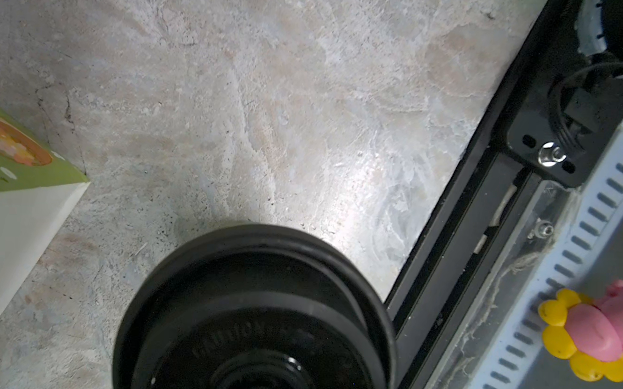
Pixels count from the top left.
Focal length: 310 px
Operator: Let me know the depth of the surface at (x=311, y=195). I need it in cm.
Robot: around 21.9 centimetres
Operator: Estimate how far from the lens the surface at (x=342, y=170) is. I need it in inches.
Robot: around 8.8 inches
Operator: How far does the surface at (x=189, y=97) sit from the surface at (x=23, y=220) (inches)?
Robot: around 4.4 inches
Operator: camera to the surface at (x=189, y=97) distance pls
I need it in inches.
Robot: around 7.6 inches
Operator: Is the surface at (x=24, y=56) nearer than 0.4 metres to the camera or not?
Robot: yes
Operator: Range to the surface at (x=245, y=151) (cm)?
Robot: around 20.5 centimetres
